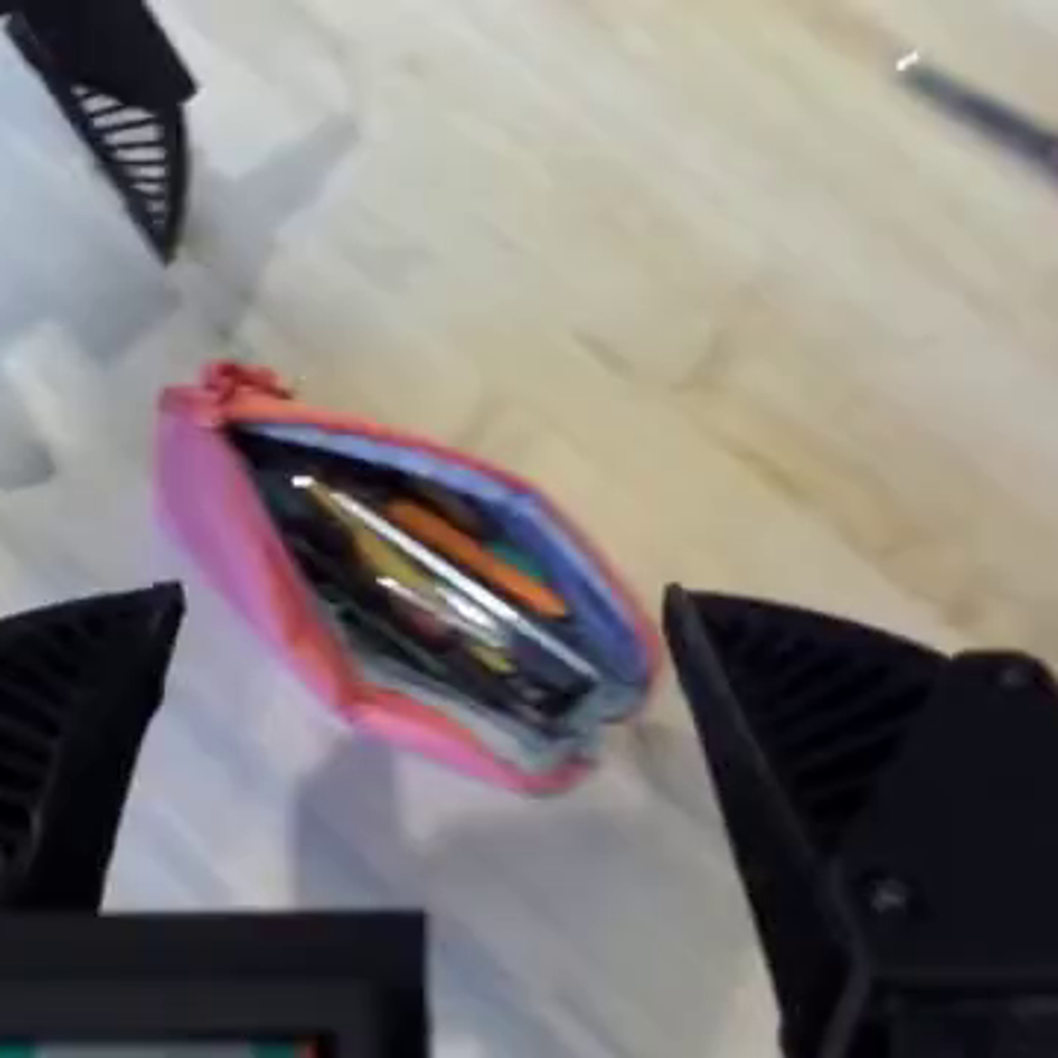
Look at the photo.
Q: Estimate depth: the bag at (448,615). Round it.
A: roughly 43 cm
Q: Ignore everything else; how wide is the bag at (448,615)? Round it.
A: roughly 10 cm
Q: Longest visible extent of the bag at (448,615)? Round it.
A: roughly 21 cm
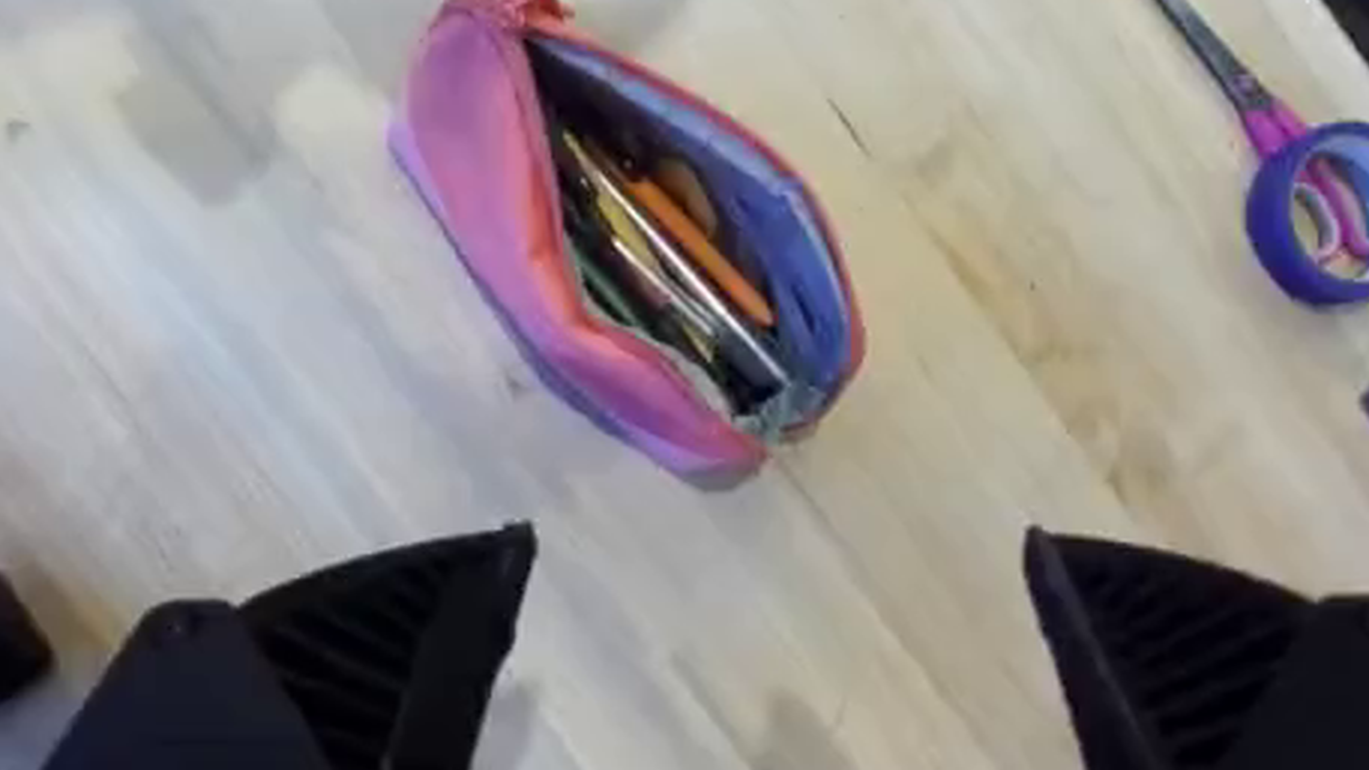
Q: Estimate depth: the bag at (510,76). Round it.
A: roughly 40 cm
